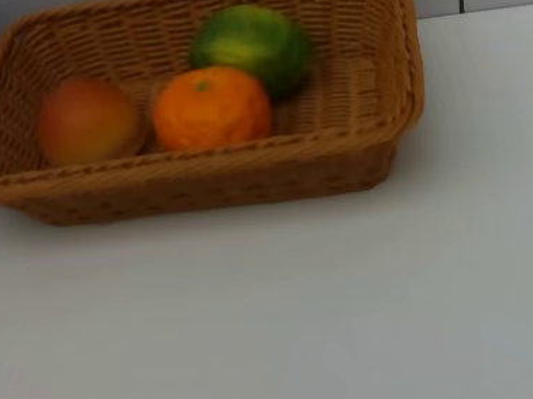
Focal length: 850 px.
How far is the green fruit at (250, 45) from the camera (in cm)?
56.4
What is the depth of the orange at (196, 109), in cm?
53.0
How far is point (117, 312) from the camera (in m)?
0.507
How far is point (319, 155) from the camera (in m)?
0.478
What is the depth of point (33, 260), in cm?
54.6
